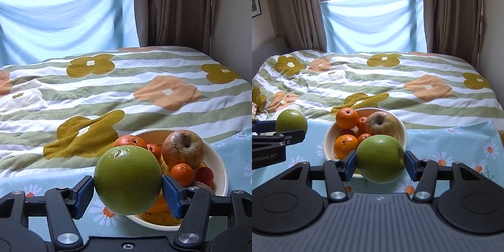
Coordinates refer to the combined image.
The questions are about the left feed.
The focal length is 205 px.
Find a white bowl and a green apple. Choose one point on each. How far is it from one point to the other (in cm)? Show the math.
White bowl: pixel (221, 165), depth ≈ 31.9 cm
Green apple: pixel (128, 180), depth ≈ 13.0 cm
Difference in the image plane ≈ 15.9 cm
Depth difference = 31.9 − 13.0 = 18.9 cm
Total distance = √(difference in the image plane² + depth difference²) = √(15.9² + 18.9²) = 24.7 cm
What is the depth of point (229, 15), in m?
1.04
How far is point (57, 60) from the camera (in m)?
1.12
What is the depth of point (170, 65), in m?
1.06
